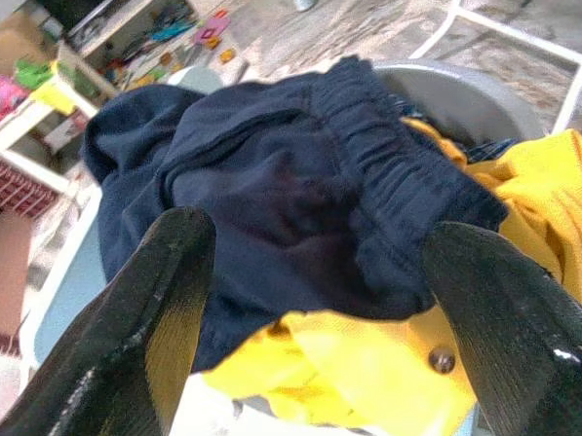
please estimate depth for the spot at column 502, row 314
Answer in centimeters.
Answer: The depth is 7.0 cm.
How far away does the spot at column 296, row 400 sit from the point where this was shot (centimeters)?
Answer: The depth is 21.7 cm.
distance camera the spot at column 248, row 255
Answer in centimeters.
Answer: About 15.8 cm.
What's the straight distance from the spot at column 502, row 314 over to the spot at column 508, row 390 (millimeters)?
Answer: About 13 mm apart.
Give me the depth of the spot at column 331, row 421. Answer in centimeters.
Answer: Maybe 22.4 cm.
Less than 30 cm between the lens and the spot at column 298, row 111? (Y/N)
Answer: Y
